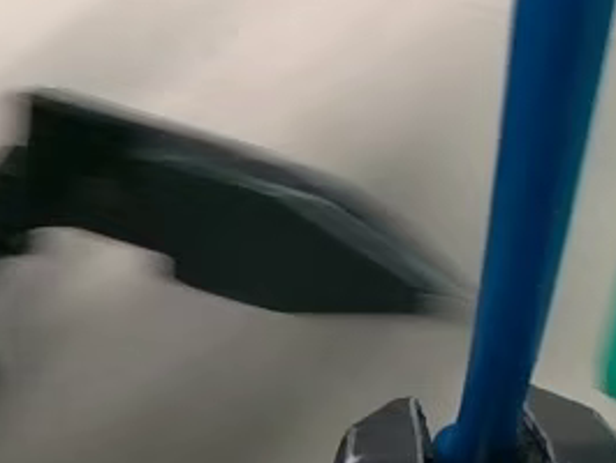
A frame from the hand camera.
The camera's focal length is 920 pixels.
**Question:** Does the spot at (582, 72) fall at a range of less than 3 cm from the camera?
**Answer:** no

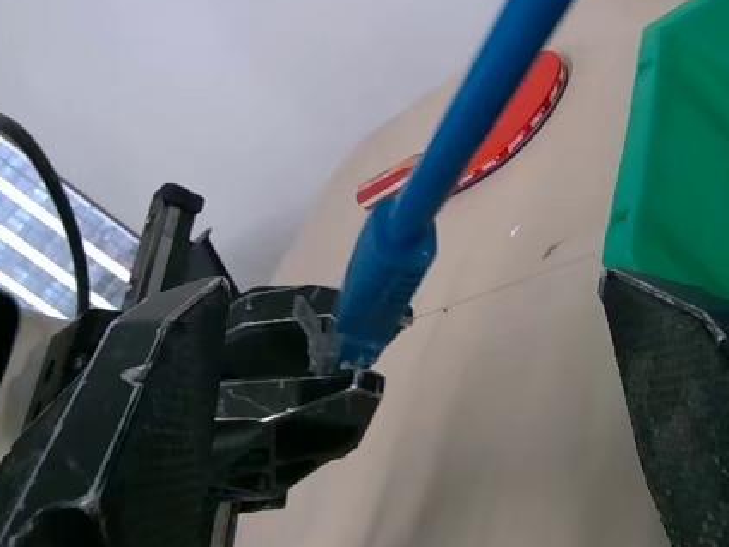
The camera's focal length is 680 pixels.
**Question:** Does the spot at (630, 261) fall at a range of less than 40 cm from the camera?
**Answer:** yes

